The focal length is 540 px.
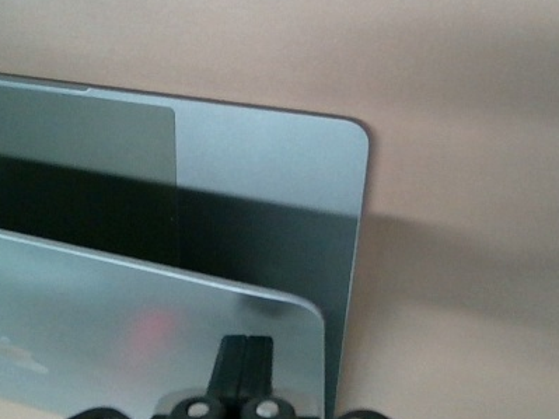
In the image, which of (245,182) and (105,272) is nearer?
(105,272)

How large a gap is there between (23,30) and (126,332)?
145 mm

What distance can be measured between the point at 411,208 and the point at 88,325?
0.14m

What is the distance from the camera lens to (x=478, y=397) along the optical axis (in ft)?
0.88

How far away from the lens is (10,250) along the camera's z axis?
7.55 inches

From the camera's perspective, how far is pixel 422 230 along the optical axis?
238 mm

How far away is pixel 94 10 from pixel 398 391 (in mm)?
232

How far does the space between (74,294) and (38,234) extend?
0.325 feet

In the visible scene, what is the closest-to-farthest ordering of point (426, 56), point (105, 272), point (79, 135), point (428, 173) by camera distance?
point (105, 272)
point (426, 56)
point (428, 173)
point (79, 135)

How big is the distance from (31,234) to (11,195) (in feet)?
0.07

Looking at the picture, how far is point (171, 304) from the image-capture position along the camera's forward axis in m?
0.18

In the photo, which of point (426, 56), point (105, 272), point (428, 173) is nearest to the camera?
point (105, 272)

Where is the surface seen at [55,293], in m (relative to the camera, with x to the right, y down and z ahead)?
(-0.083, 0.031, 0.203)

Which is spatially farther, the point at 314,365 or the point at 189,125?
the point at 189,125

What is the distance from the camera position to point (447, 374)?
268 millimetres

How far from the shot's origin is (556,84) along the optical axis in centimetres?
19.8

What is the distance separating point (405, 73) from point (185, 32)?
0.09 meters

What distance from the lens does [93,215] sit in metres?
0.27

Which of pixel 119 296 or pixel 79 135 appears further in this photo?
pixel 79 135

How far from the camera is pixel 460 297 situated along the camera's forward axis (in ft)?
0.81

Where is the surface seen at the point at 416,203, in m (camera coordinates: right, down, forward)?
(0.059, -0.003, 0.233)

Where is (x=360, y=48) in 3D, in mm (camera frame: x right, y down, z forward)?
(32, -64, 209)

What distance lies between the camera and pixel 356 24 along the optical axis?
206 millimetres
